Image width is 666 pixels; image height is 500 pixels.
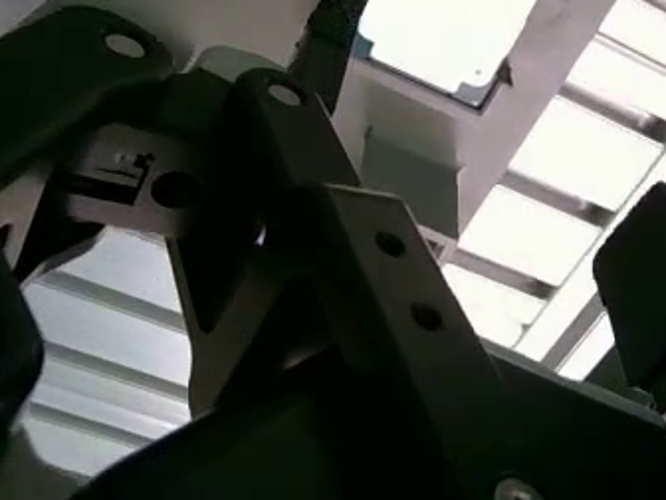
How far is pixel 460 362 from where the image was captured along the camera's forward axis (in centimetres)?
7.5

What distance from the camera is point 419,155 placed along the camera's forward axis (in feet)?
0.86

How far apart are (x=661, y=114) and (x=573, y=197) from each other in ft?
0.14

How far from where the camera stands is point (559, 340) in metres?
0.32

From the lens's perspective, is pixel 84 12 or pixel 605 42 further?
pixel 605 42

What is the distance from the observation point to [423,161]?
0.26m

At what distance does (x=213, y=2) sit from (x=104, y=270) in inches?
4.96

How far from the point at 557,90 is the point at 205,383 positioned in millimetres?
174

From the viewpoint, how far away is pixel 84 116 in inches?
3.62

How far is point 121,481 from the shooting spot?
64 mm

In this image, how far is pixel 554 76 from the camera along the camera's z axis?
23.9 centimetres

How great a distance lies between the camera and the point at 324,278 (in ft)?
0.28

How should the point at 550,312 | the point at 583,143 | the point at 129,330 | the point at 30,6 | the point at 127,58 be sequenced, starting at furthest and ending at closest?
the point at 129,330
the point at 550,312
the point at 583,143
the point at 30,6
the point at 127,58

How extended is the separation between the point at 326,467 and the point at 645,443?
0.04m

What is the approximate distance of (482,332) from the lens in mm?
320

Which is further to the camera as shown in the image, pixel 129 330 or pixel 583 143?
pixel 129 330

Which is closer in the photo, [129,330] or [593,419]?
[593,419]

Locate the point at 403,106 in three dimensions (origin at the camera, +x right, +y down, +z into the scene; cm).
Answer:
(2.3, -4.7, 25.2)

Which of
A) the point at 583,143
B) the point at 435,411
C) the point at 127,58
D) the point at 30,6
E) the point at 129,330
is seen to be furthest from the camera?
the point at 129,330

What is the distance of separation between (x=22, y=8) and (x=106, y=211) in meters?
0.12

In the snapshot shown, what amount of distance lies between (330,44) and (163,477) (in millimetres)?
84

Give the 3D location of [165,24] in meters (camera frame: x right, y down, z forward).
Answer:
(-0.051, -0.069, 0.244)

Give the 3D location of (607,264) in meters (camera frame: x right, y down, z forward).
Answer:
(0.052, 0.003, 0.144)
